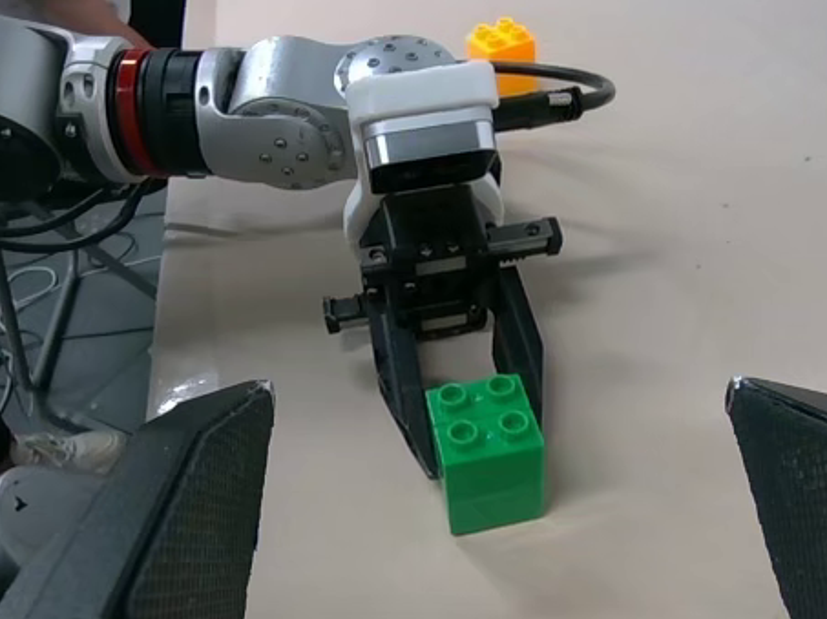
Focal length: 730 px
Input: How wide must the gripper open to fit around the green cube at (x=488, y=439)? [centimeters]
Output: I'd estimate 3.1 cm.
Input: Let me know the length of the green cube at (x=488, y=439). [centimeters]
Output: 4.6 cm, roughly.
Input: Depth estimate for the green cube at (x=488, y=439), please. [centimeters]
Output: It's about 21.8 cm away.
